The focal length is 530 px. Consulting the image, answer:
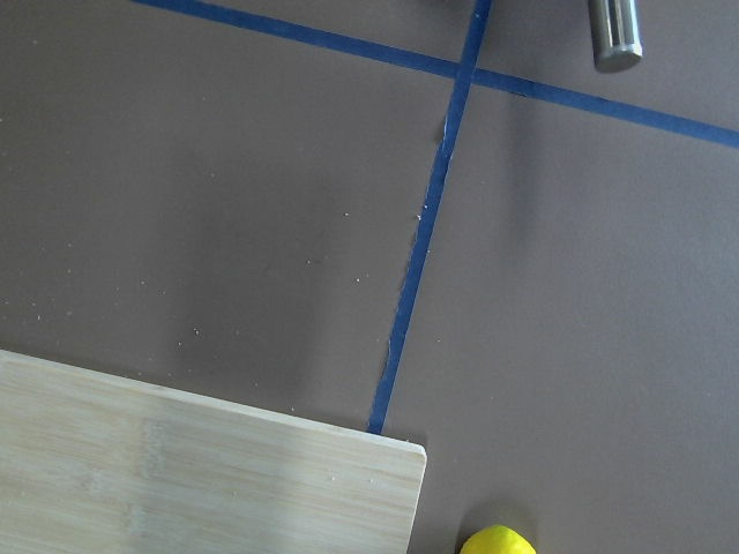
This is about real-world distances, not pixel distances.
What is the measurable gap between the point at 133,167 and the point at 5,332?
139mm

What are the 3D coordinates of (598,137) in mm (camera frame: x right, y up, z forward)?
(144, 87, 336)

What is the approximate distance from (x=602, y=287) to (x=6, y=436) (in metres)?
0.393

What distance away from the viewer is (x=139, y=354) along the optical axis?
351 mm

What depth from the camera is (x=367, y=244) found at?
34.4 centimetres

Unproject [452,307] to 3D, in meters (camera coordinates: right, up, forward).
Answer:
(0.052, -0.021, 0.344)

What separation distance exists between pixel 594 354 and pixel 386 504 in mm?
164

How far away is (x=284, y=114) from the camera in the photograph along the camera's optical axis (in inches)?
13.44

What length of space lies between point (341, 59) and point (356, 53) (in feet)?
0.033

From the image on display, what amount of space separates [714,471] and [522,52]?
296 mm

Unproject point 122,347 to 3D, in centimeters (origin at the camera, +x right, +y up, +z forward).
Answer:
(-16.3, -4.8, 35.1)

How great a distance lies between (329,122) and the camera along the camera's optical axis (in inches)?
13.41

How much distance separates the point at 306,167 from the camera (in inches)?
13.48

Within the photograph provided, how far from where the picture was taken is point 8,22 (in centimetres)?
34.4

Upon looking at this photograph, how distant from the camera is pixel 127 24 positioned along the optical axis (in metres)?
0.342

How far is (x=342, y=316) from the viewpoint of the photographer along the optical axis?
0.346 metres

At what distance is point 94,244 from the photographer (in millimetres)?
349

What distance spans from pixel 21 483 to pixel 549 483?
341 mm
